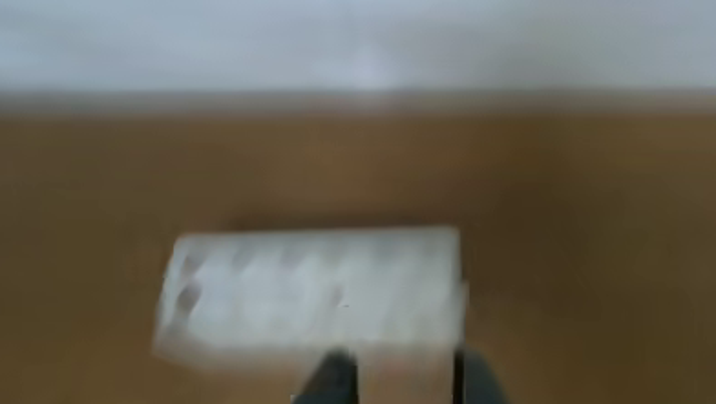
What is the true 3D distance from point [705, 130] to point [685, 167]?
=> Approx. 3.6 cm
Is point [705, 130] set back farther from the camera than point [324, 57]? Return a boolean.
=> False
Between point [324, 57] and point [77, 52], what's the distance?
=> Approx. 21.2 cm
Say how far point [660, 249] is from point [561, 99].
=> Approx. 13.6 cm
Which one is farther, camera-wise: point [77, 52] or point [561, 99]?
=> Point [77, 52]
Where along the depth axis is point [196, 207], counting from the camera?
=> Approx. 46.9 cm
